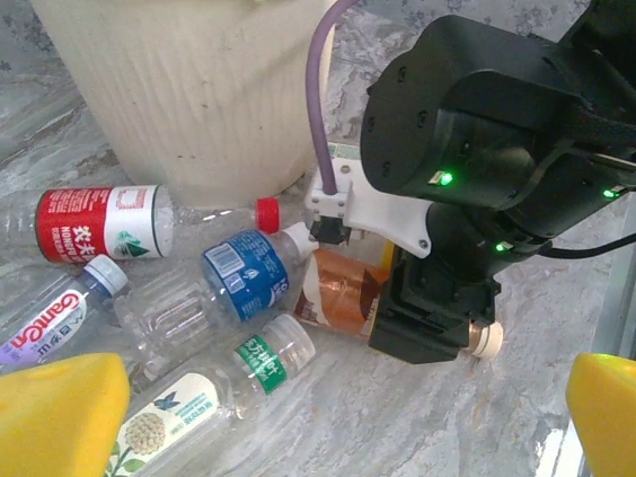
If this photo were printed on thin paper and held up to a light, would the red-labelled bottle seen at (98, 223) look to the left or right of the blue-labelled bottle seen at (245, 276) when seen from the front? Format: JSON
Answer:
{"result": "left"}
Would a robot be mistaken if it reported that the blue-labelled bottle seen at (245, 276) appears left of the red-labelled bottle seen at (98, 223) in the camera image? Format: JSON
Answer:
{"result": "yes"}
